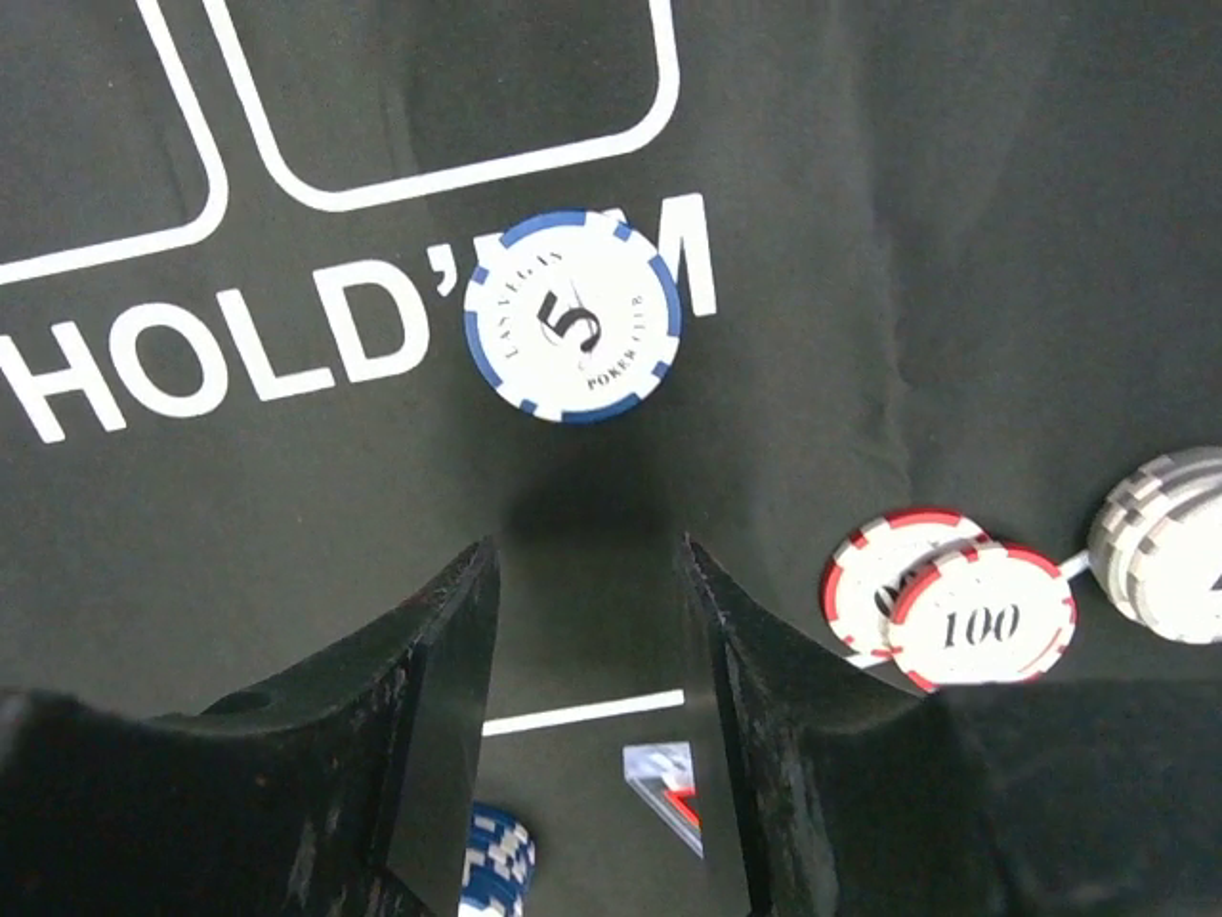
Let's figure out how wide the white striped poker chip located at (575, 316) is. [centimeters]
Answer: 4.0 cm
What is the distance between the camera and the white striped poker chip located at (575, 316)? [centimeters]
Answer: 14.0 cm
